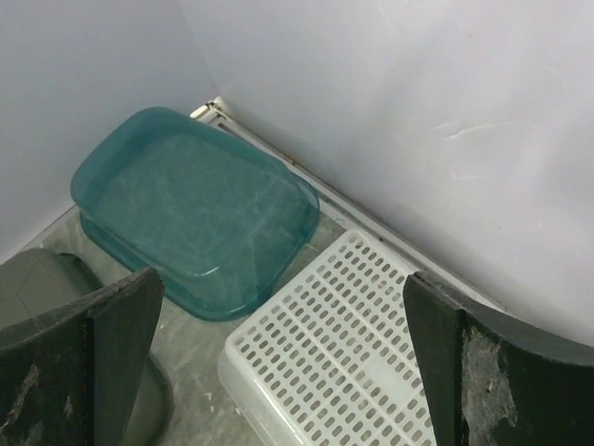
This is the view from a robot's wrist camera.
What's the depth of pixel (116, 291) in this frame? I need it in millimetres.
Roughly 116 millimetres
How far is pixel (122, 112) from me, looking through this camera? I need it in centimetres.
Roughly 65.1 centimetres
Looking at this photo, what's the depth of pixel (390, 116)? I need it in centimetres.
Roughly 42.7 centimetres
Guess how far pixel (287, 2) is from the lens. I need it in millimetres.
Roughly 422 millimetres
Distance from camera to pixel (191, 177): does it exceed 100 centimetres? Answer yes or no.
No
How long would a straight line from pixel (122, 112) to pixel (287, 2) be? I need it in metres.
Roughly 0.354 metres
